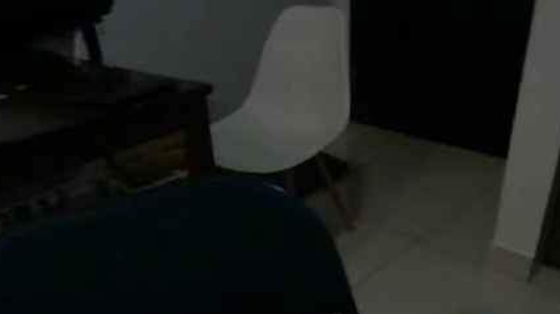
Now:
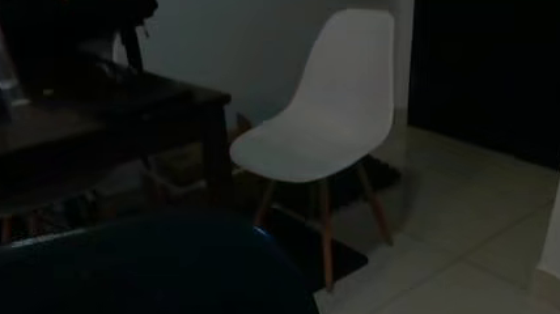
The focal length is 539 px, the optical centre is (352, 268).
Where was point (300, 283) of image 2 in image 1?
[327, 241]
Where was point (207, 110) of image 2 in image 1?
[190, 100]
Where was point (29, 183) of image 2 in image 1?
[26, 174]
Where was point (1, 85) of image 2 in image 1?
out of view
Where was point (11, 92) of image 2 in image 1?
out of view
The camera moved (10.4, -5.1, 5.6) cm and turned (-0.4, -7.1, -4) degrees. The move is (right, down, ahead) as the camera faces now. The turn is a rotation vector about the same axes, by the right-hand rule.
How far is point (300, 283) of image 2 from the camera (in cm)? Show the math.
In image 1: (327, 241)
Lens distortion: small
Corrected for the turn = (327, 241) rotated by (0.4, 7.1, 4) degrees = (396, 238)
Disparity in x = 396 - 300 = 96 px
Pixels from centre = 396 - 352 = 44 px
Depth = (focal length × move right - pixels from centre × move ahead) / disparity = (539 × 10.4 - 44 × 5.6) / 96 = (5605.6 - 246.4) / 96 = 5359.2 / 96 = 55.8 cm
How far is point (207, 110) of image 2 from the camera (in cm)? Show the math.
In image 1: (190, 100)
Lens distortion: small
Corrected for the turn = (190, 100) rotated by (0.4, 7.1, 4) degrees = (272, 92)
Disparity in x = 272 - 207 = 65 px
Pixels from centre = 272 - 352 = -80 px
Depth = (focal length × move right - pixels from centre × move ahead) / disparity = (539 × 10.4 - (-80) × 5.6) / 65 = (5605.6 - (-448)) / 65 = 6053.6 / 65 = 93.1 cm
